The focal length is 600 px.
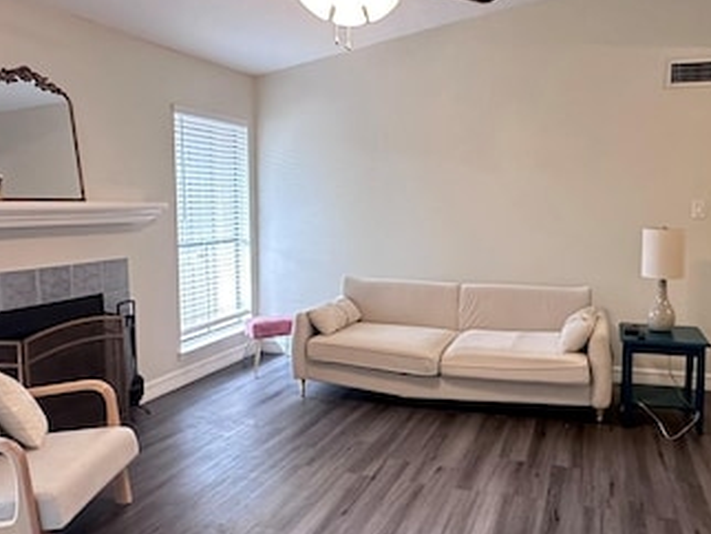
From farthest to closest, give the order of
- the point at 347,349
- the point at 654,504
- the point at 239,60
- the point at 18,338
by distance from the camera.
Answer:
the point at 239,60, the point at 347,349, the point at 18,338, the point at 654,504

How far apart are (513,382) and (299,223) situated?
2.43 m

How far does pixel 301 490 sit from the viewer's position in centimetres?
298

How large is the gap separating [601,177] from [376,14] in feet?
8.95

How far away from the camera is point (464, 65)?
456 centimetres

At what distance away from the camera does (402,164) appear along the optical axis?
191 inches

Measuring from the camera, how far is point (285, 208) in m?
5.36

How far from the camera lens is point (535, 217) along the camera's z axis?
4468 millimetres

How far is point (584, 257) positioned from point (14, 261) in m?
3.62

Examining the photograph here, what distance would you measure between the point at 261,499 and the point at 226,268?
2726mm

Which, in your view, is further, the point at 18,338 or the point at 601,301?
the point at 601,301

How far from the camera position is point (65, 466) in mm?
2478

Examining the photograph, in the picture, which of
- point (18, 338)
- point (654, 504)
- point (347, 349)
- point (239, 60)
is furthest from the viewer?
point (239, 60)

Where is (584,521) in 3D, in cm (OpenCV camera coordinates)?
(101, 112, 254)

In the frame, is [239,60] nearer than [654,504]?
No

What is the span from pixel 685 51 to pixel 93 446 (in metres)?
4.26

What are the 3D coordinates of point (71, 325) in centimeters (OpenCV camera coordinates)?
(-155, 32, 366)

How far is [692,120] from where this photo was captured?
13.0ft

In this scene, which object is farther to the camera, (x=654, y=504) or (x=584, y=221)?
(x=584, y=221)

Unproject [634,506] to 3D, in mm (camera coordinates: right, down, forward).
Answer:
(1291, 1100, 2627)

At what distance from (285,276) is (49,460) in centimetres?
303

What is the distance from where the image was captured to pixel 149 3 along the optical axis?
364cm

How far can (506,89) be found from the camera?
4459 millimetres
